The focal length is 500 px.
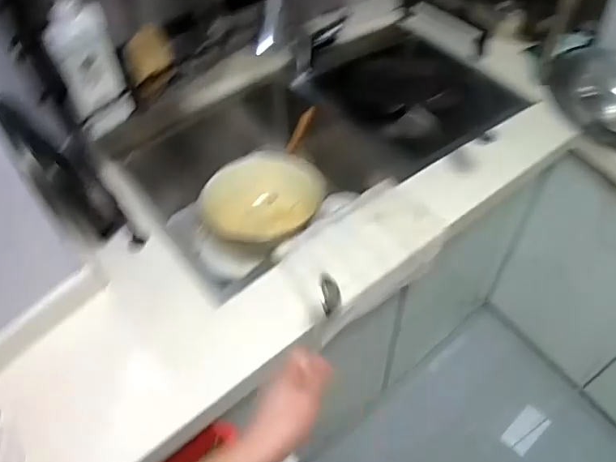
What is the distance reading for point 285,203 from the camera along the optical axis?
2.976ft

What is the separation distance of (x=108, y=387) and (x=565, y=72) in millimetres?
1071

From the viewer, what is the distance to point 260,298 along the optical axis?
0.70m

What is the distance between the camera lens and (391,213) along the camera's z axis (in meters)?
0.77

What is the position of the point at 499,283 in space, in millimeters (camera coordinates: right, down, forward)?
(580, 148, 1432)

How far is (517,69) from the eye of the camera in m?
1.02

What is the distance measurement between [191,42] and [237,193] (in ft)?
1.01

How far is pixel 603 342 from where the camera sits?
1.19 meters

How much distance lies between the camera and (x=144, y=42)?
0.76 m

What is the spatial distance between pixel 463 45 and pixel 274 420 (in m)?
0.96

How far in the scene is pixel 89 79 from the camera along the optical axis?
69.5 centimetres

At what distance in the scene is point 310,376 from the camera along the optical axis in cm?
49.1

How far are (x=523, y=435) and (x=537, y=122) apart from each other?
0.98m

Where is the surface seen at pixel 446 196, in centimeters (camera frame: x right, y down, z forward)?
(22.3, -5.9, 79.4)

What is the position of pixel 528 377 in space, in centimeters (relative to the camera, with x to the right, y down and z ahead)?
(68.2, 44.4, 139.4)

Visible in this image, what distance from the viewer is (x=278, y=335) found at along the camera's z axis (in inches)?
26.73
